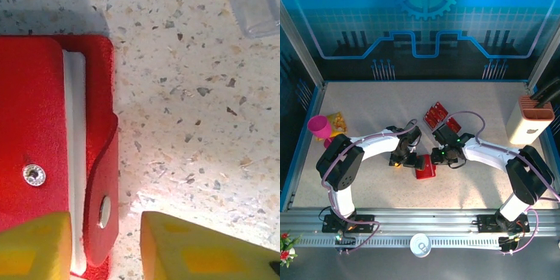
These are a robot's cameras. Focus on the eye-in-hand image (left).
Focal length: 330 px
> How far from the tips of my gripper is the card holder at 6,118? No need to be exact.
0.06 m
